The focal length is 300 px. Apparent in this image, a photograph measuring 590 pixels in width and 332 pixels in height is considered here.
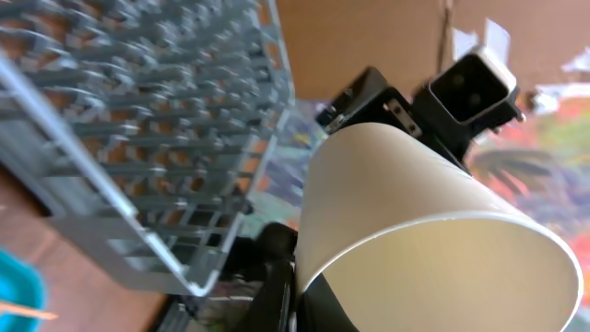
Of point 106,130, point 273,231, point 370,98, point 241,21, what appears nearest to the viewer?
point 370,98

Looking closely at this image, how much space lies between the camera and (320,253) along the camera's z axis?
77 millimetres

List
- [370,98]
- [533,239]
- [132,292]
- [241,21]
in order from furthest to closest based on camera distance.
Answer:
[241,21]
[132,292]
[370,98]
[533,239]

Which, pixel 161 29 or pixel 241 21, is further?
pixel 241 21

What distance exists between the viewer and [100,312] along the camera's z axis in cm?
33.6

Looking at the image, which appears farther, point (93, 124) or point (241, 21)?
point (241, 21)

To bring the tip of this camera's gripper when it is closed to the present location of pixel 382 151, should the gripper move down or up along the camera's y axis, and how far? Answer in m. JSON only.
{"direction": "up", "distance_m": 0.039}

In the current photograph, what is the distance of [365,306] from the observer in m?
0.126

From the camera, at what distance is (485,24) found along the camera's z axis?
0.658m

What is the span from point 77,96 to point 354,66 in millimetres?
648

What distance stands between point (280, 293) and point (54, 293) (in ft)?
1.095

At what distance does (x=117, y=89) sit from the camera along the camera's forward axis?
0.342 m

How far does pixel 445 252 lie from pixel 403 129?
0.151 metres

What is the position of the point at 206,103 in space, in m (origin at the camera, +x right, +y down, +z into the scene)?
(-0.150, -0.105, 0.498)

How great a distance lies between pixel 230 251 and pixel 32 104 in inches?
13.60

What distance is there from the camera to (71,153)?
0.676 ft

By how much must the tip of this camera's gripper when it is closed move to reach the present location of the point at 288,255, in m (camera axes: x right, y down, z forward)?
(-0.011, 0.100, 0.353)

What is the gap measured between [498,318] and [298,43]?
0.783 meters

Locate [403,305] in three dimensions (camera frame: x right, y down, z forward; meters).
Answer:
(0.045, 0.058, 0.124)

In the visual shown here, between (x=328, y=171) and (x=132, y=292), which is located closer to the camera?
(x=328, y=171)

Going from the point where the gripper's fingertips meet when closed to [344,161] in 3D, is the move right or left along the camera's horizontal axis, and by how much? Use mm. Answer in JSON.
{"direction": "right", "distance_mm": 19}

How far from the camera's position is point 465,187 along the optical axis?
0.081 meters

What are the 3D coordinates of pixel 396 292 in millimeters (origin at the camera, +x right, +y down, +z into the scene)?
(43, 54, 128)

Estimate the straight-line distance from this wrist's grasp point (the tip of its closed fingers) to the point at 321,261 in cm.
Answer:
2.4

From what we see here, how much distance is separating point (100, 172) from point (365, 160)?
8.35 inches

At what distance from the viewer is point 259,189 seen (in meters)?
1.192

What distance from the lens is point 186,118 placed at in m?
0.458
